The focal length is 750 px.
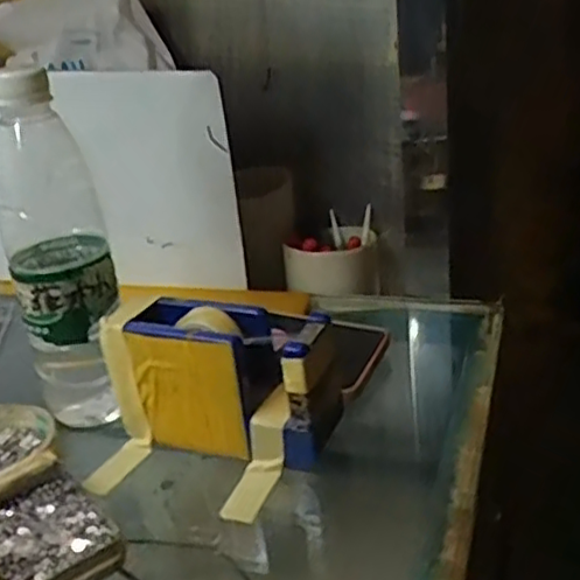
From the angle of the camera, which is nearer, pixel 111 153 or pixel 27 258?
pixel 27 258

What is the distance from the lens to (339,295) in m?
0.657

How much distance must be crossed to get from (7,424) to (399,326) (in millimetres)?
315

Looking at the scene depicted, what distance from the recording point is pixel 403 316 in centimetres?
62.8

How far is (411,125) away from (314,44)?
120 millimetres

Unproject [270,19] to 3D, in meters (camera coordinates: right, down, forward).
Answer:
(-0.018, -0.244, 0.671)

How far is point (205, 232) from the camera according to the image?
2.102 ft

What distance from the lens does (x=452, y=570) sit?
0.362 metres

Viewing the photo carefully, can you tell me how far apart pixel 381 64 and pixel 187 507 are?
43.0 centimetres

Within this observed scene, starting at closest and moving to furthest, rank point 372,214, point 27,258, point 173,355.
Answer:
point 173,355 < point 27,258 < point 372,214

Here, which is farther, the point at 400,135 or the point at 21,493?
the point at 400,135

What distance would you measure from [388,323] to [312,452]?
236 mm

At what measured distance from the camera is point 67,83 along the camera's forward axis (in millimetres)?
619

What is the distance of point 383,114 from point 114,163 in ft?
0.767

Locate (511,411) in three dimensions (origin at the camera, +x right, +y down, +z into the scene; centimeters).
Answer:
(40.7, 22.3, 137.9)

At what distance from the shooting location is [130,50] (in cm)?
68.8

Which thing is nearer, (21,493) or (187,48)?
(21,493)

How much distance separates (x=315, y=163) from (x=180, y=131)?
15.7 cm

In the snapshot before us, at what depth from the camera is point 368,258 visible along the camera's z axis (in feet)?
2.112

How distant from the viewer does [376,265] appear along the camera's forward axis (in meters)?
0.653

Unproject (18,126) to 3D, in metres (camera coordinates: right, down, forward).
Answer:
(-0.156, -0.094, 0.431)

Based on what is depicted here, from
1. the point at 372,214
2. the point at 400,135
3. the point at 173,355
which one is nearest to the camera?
the point at 173,355

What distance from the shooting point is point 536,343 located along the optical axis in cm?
127.2
